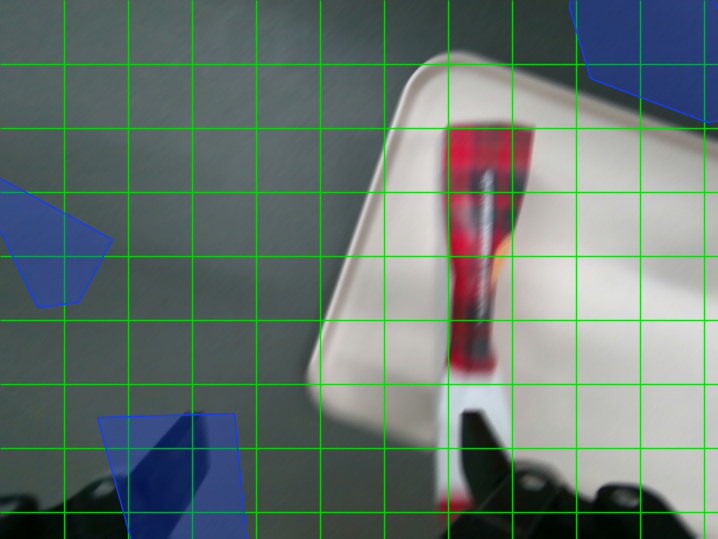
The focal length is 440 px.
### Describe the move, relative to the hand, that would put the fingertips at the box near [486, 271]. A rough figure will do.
3 in right, 2 in up and 2 in forward, gripper frame.

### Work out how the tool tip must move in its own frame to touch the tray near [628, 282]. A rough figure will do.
Move the gripper 8 in right, 1 in up and 6 in forward.

